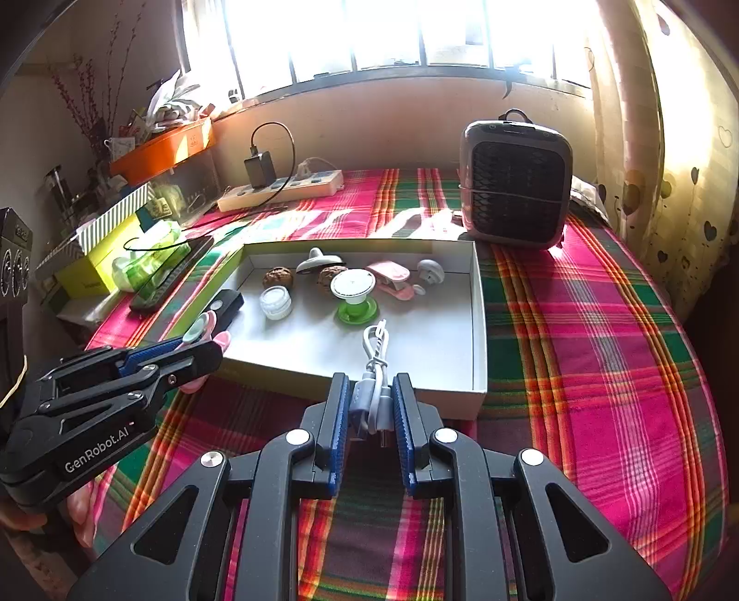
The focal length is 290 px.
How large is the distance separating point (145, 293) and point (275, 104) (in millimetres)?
479

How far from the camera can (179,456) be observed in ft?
0.510

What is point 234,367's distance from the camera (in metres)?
0.177

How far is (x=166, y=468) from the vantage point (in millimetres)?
148

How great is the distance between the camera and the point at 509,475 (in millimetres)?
62

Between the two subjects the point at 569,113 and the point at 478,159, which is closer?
the point at 478,159

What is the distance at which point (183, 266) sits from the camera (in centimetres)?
33.7

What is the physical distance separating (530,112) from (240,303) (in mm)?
611

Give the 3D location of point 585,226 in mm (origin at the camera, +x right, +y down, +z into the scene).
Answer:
(313, -120, 305)

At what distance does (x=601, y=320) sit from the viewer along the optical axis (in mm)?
190

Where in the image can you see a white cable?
(375, 370)

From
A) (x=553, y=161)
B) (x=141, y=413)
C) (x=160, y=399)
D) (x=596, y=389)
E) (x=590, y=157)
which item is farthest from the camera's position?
(x=590, y=157)

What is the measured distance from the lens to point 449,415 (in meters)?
0.155

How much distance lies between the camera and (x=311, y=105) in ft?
1.594

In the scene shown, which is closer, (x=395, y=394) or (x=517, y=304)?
(x=395, y=394)

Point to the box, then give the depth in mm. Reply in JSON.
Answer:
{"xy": [481, 324], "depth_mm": 174}

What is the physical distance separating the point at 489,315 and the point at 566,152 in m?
0.176

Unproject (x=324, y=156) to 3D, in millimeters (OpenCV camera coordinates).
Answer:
(-94, -339, 561)

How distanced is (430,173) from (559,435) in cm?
48.5
